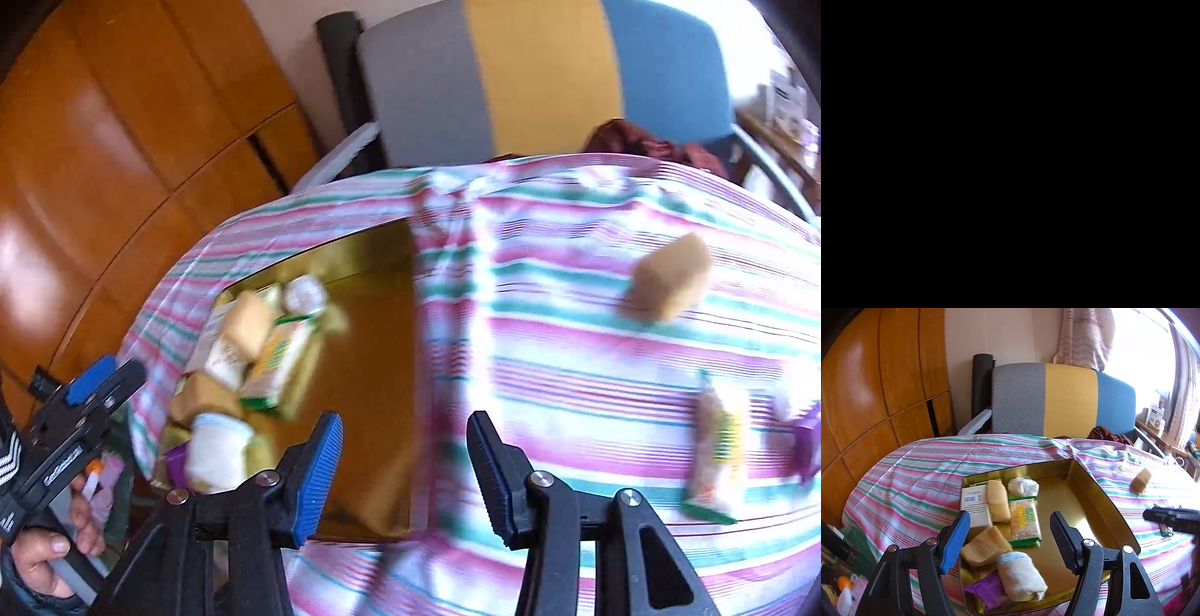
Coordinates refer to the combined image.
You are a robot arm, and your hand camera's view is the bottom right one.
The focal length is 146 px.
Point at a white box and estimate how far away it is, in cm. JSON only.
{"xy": [974, 504], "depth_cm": 25.0}
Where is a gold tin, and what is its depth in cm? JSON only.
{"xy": [1097, 489], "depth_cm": 26.6}
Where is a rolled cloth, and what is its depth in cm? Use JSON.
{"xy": [1022, 577], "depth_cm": 14.8}
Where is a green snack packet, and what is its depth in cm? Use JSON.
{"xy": [1025, 522], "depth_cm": 24.7}
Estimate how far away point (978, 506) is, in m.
0.247
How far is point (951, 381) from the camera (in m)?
1.126
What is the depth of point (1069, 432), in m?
0.944
